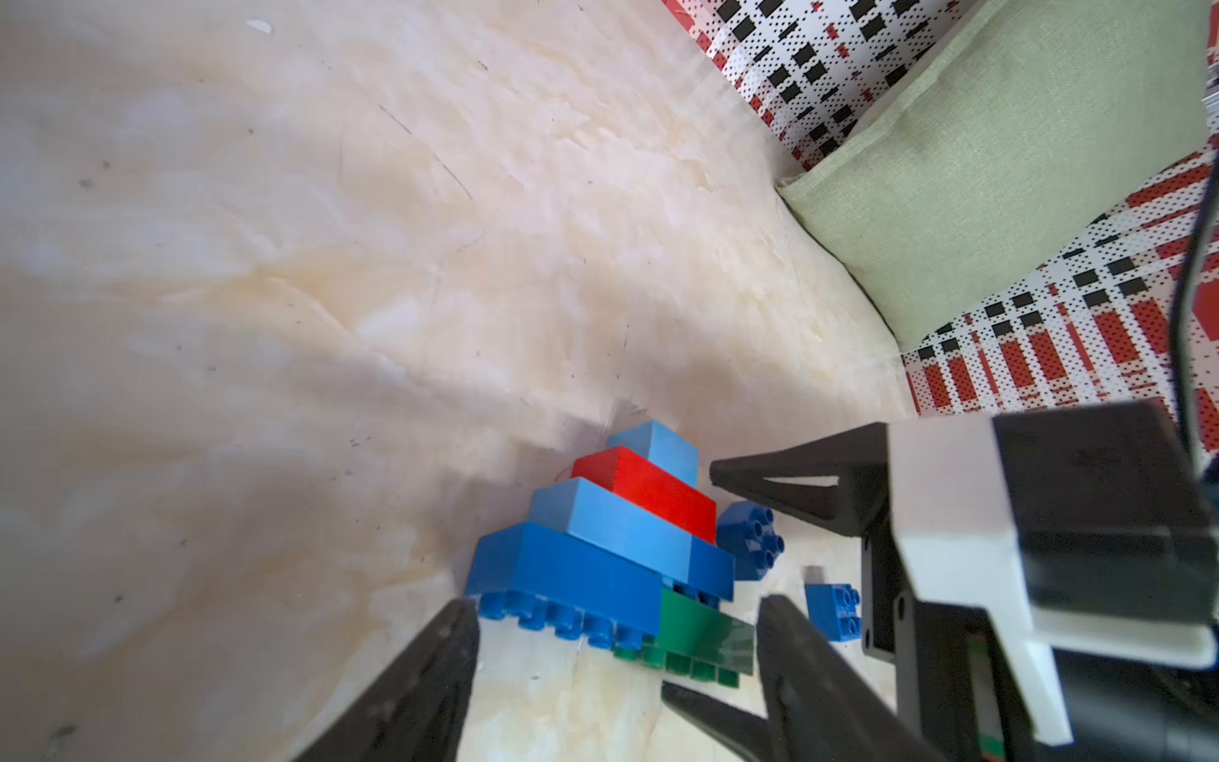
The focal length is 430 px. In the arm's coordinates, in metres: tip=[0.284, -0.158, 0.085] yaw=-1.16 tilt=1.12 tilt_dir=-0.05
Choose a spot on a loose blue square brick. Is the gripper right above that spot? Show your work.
Loose blue square brick: at (748, 537)
Spot straight below the gripper: (507, 617)
Gap right in the image ≈ 0.140 m
Gap up in the image ≈ 0.033 m
Image right, in the arm's axes = (cos(yaw), sin(yaw)) = (cos(-1.16), sin(-1.16)) = (0.399, -0.917)
Image up, in the arm's axes = (-sin(yaw), cos(yaw)) = (0.917, 0.399)
Move = gap right · image right + gap up · image up = 0.140 · (0.399, -0.917) + 0.033 · (0.917, 0.399) = (0.086, -0.115) m
New position = tip + move = (0.284, -0.158) + (0.086, -0.115) = (0.370, -0.273) m
Distance to move = √(0.086² + (-0.115)²) = 0.144 m
Lined up (within 0.02 m)? 0.144 ≥ 0.02, so no
